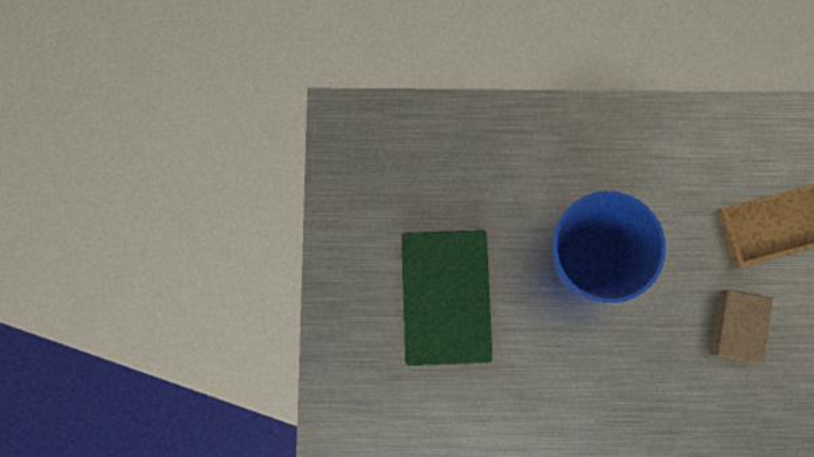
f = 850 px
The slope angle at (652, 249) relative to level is 82°.
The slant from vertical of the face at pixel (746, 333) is 90°.
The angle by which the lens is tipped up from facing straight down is 8°.
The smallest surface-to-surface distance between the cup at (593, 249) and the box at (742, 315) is 7.7 cm.
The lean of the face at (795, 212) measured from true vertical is 90°.
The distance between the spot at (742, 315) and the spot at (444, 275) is 23.2 cm.
